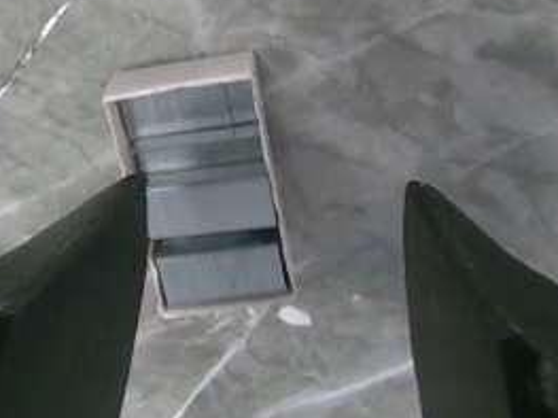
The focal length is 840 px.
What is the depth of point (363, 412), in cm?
20.9
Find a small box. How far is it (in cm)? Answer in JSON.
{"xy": [189, 128], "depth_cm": 17.0}
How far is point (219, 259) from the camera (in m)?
0.178
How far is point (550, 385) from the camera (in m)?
0.063
